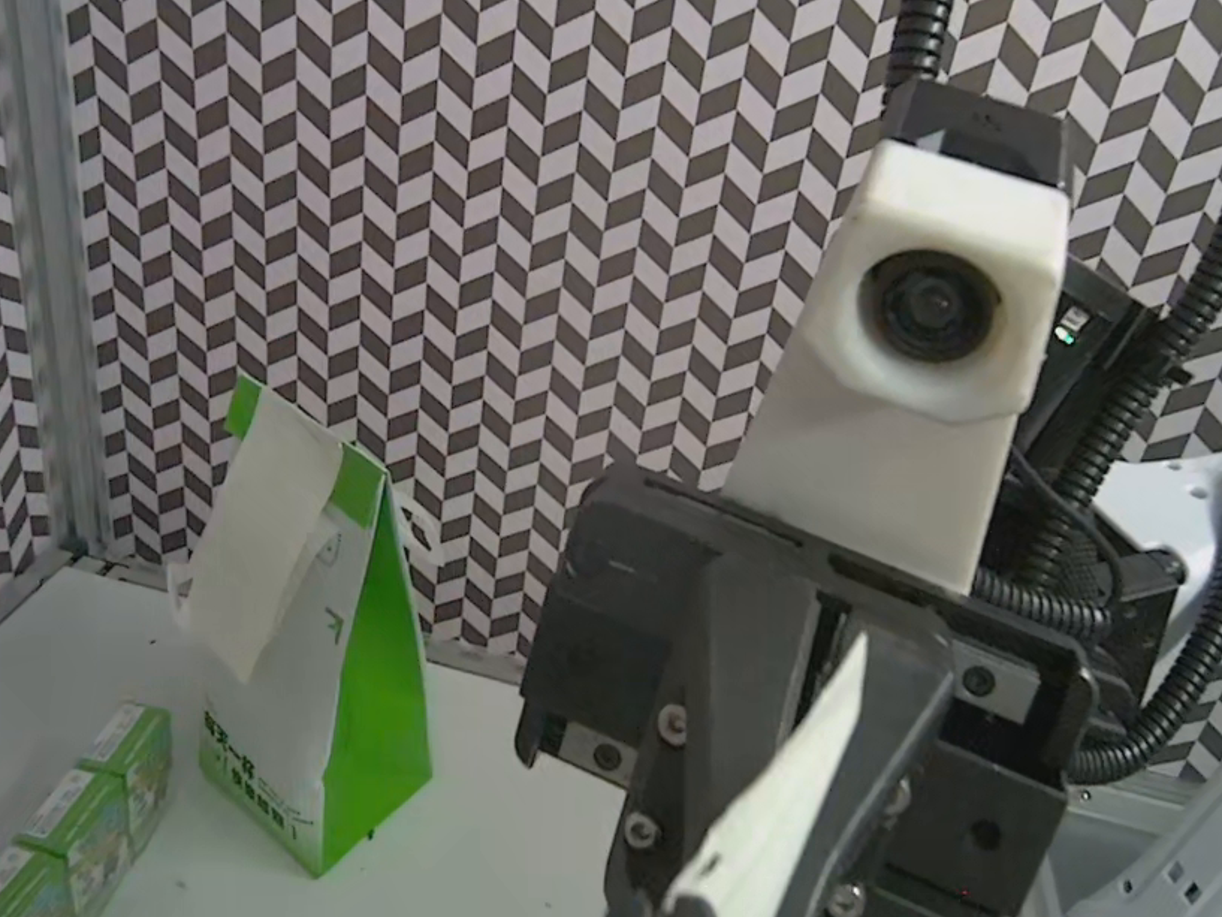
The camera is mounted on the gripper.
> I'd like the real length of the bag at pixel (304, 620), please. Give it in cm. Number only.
26.8
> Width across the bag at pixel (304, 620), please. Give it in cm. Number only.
12.0
